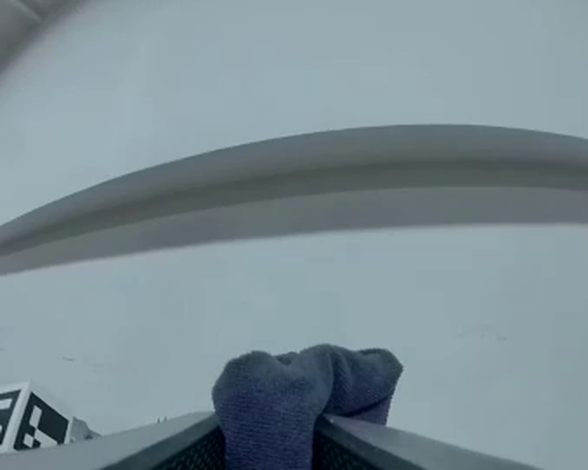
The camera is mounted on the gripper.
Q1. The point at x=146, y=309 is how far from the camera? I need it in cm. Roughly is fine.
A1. 65cm

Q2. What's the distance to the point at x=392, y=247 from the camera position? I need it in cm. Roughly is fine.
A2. 59cm

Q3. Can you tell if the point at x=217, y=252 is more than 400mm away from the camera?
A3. yes

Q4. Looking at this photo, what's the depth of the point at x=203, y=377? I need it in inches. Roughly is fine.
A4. 23in

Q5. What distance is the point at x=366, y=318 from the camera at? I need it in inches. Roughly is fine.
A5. 22in

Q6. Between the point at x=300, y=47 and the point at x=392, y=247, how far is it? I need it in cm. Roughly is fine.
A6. 50cm

